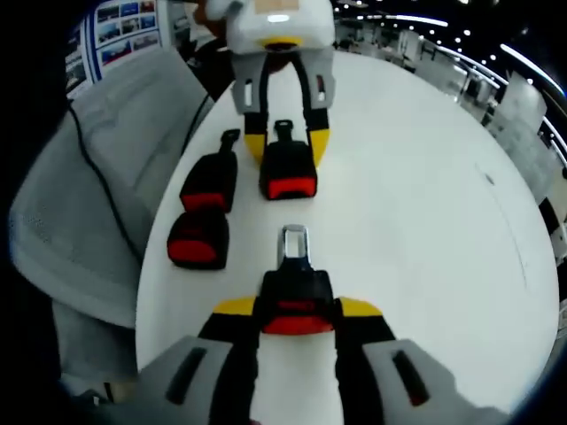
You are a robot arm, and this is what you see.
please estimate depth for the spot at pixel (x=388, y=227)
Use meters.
Roughly 0.172 meters from the viewpoint.
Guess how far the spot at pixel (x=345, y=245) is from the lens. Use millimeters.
It's about 162 millimeters away.
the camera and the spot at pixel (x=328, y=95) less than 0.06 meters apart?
No
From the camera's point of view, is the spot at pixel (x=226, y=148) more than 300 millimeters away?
No
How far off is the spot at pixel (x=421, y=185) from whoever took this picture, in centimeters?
Approximately 20.7 centimeters.
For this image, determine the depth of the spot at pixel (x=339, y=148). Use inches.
About 9.4 inches from the camera.
